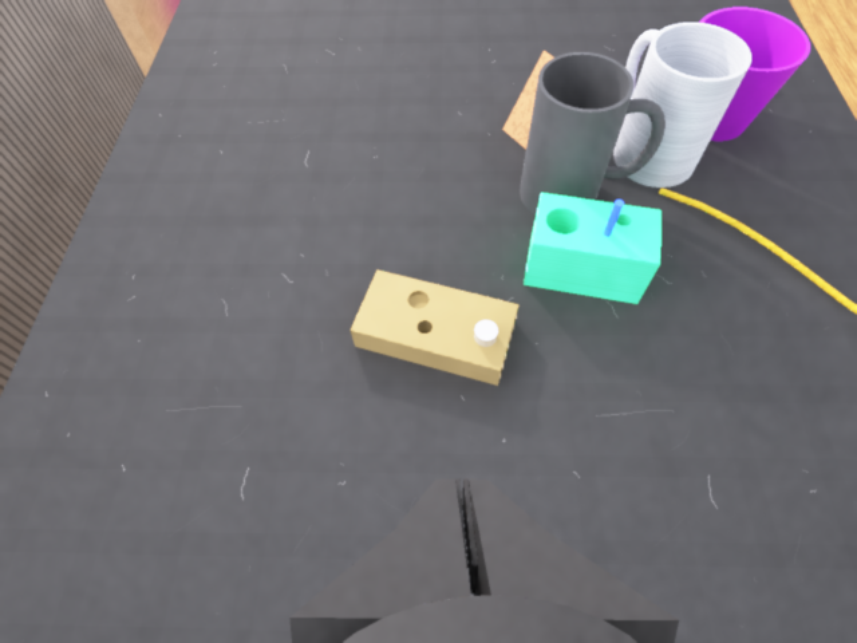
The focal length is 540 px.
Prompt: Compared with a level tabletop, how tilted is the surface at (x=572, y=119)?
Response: 90°

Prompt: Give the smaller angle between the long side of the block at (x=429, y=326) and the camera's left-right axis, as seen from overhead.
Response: 18°

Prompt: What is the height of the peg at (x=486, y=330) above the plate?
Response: 10 mm

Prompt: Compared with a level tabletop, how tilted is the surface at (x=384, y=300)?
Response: 0°

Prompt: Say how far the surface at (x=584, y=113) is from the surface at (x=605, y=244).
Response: 92 mm

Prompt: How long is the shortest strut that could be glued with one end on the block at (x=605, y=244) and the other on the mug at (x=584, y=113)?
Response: 20 mm

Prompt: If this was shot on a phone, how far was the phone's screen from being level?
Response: 30°

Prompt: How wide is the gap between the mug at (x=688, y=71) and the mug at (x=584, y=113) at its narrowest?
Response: 13 mm

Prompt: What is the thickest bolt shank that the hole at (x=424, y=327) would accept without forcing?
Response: 11 mm

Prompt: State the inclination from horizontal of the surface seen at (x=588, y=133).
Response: 90°

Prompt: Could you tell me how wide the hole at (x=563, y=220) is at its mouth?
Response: 25 mm

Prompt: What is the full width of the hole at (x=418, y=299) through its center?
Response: 16 mm

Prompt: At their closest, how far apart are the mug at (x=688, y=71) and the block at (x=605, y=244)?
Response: 79 mm

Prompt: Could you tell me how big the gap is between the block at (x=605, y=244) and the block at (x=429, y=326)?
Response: 36 mm

